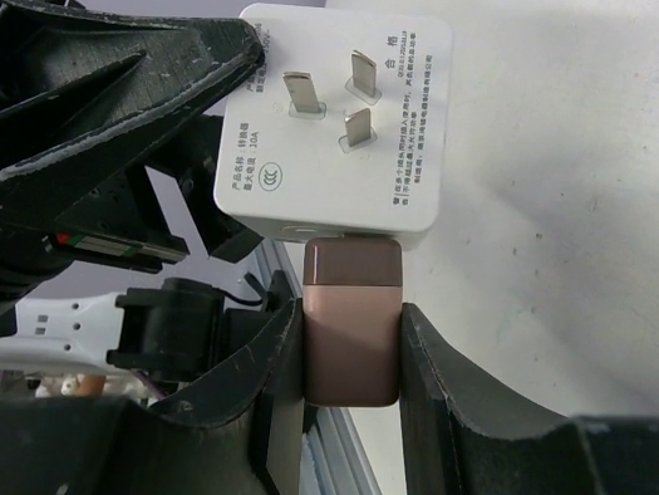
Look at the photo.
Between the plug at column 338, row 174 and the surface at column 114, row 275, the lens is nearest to the plug at column 338, row 174.
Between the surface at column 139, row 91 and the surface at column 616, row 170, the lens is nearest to the surface at column 139, row 91.
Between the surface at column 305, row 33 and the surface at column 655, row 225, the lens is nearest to the surface at column 305, row 33.
